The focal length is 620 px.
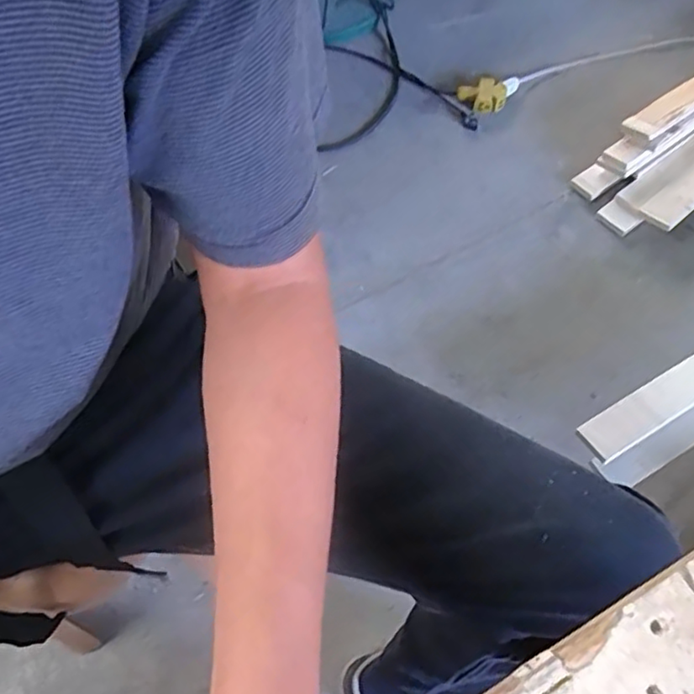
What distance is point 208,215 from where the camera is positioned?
12.48 inches

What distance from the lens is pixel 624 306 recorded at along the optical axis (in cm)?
119.2

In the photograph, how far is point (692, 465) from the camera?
3.398ft

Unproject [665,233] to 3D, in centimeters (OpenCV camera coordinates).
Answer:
(65.0, -23.1, 126.9)

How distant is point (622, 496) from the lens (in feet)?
1.484

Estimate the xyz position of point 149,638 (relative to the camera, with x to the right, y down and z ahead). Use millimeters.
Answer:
(-294, 433, 921)

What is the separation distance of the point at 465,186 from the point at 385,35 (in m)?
0.521

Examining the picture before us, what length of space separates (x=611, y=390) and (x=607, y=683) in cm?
83.2

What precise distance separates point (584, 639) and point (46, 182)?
13.57 inches

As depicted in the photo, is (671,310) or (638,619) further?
(671,310)

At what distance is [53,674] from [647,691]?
86.6 centimetres

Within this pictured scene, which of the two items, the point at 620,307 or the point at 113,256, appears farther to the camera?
the point at 620,307

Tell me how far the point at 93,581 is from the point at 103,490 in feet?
0.453

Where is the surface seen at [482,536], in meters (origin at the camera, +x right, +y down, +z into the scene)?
(0.093, 0.130, 0.426)

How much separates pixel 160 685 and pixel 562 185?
4.005ft

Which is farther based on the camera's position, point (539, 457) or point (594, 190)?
point (594, 190)

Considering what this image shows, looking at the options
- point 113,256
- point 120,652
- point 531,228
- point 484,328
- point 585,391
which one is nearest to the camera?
point 113,256

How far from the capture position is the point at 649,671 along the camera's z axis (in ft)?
1.054

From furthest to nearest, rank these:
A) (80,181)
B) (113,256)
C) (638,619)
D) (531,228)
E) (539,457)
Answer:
(531,228)
(539,457)
(638,619)
(113,256)
(80,181)

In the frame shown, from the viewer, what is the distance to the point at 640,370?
1.091 metres

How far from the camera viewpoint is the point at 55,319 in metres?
0.310

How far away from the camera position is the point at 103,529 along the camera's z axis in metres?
0.438

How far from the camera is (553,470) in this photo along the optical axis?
1.471ft
